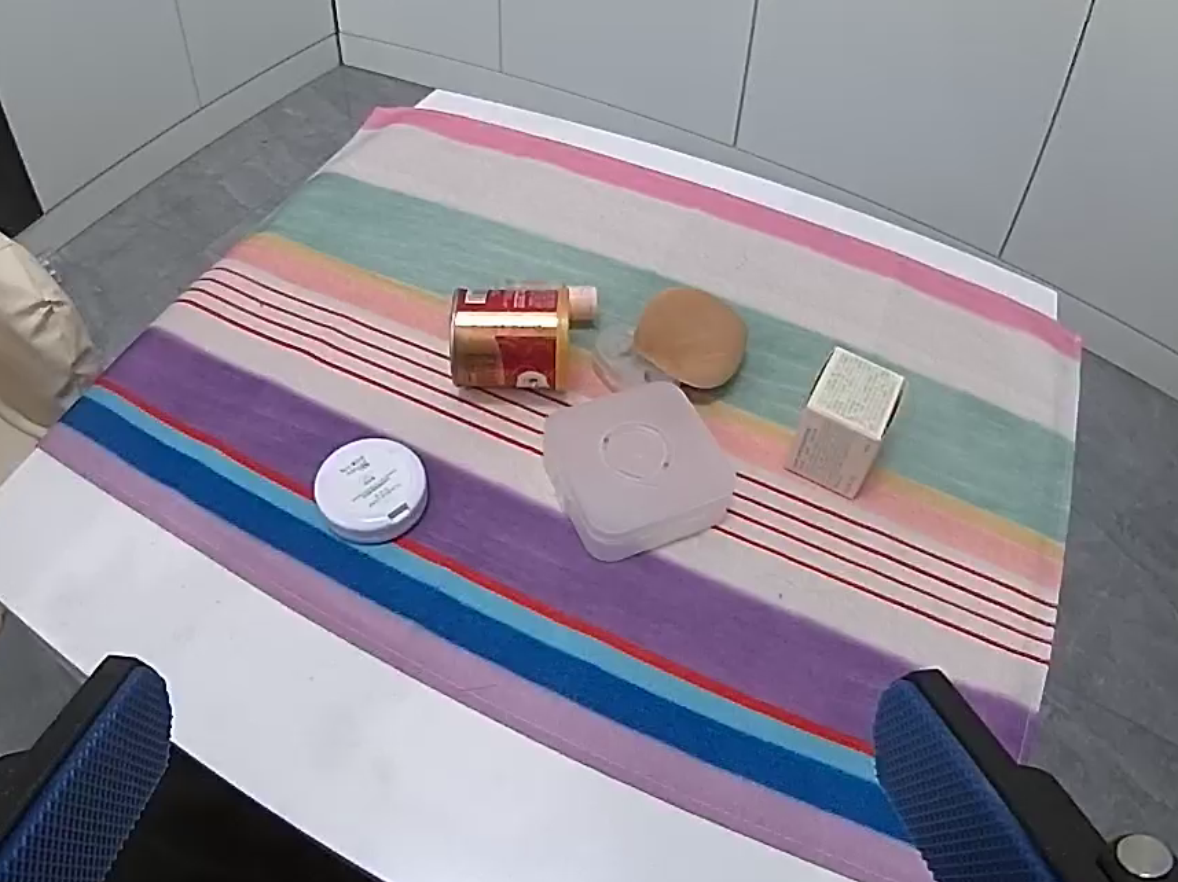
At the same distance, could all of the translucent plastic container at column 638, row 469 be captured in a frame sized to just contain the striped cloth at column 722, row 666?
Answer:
yes
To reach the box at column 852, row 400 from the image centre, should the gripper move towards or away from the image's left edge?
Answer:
away from
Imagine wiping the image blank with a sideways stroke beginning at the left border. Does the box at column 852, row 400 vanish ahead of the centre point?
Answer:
no
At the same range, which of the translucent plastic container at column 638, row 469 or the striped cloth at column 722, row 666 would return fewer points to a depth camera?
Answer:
the translucent plastic container
